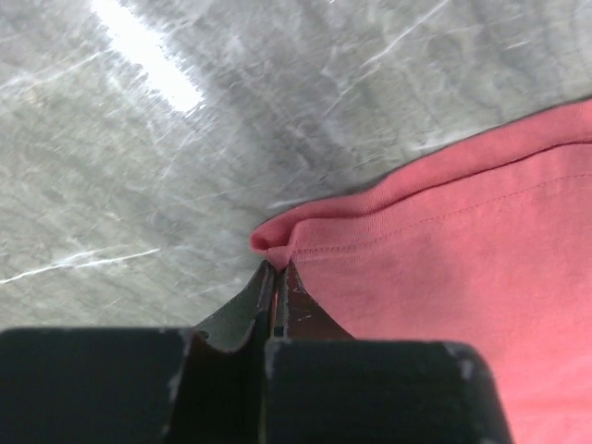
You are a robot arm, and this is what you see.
Input: How far does the spot at pixel (x=99, y=332) lie from the point of view of this shot? Give it in m. Return JSON.
Output: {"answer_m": 0.034}
Input: I'd like to know the distance between the spot at pixel (x=100, y=34) and the spot at pixel (x=99, y=332). Give it in m. Return JSON.
Output: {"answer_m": 0.104}
Input: The spot at pixel (x=394, y=326) vs the spot at pixel (x=209, y=202): is the first one farther from the camera? Return JSON.
Output: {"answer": true}
Input: For this image, determine the depth of the spot at pixel (x=344, y=267). Give it in m. Return JSON.
Output: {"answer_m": 0.153}
